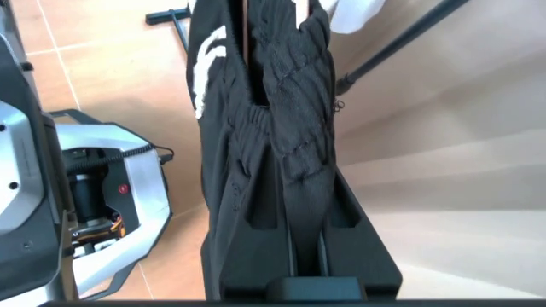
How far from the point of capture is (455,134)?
1.889 ft

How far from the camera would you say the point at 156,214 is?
0.89m

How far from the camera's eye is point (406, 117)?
2.283 feet

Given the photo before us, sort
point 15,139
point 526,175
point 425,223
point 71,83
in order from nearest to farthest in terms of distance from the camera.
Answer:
point 15,139, point 526,175, point 425,223, point 71,83

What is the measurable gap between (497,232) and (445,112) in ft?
0.84

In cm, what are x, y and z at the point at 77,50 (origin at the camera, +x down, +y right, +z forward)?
(-41.1, -76.1, 106.6)

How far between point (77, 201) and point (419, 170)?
987 millimetres

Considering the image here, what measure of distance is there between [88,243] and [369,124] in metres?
0.94

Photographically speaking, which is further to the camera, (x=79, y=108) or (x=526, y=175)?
(x=79, y=108)

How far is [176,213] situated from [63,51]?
771 millimetres

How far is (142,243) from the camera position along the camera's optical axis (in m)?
0.86

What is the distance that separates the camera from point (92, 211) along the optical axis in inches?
33.38

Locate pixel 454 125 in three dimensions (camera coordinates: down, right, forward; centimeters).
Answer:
(-6.2, 38.9, 57.4)

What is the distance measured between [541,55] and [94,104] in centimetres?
129.5

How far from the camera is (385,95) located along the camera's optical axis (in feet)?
2.45

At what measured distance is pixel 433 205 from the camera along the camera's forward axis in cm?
66.6

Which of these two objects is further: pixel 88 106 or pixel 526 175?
pixel 88 106

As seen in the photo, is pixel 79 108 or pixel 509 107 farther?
pixel 79 108

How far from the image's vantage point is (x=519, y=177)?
1.553 feet

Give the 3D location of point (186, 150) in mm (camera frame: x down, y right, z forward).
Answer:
(-20, -368, 1200)

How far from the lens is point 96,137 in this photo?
0.84 meters

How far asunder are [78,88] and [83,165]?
1.324 feet

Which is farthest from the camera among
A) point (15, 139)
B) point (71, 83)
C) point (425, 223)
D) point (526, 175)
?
point (71, 83)
